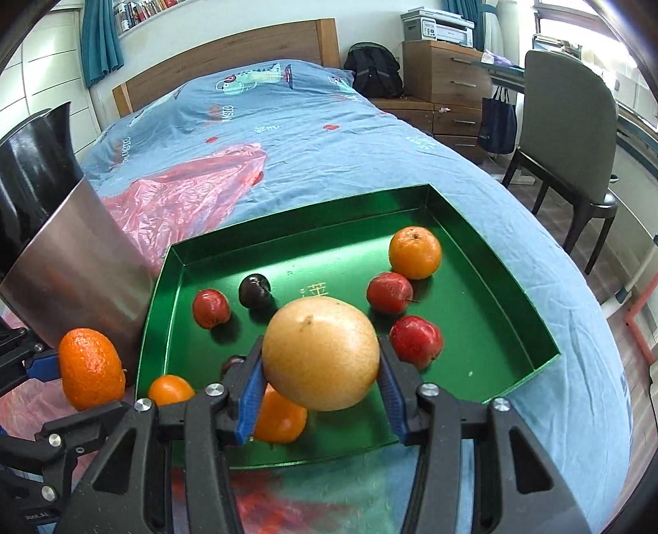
* **the larger yellow-brown round fruit @ (320,347) breadth:** 47 millimetres
* **farther from camera (the larger yellow-brown round fruit @ (320,347) vs the backpack):** the backpack
